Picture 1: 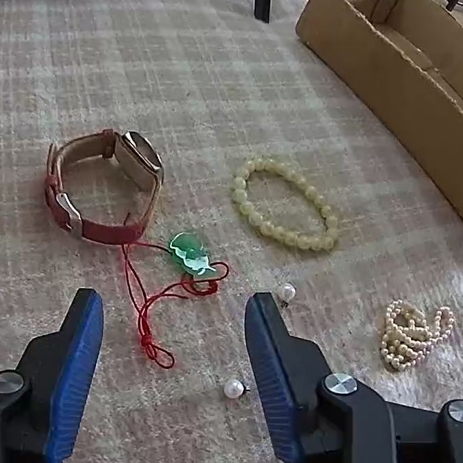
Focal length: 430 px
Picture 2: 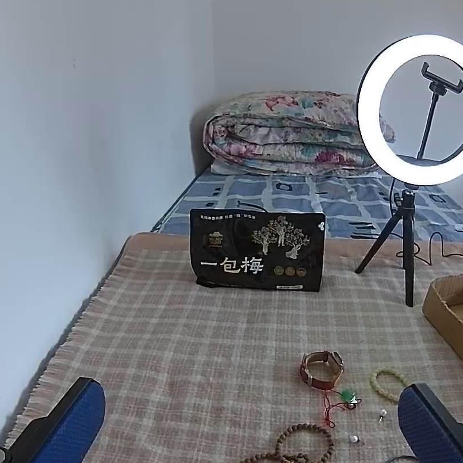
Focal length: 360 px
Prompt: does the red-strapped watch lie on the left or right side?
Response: right

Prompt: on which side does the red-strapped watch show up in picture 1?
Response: left

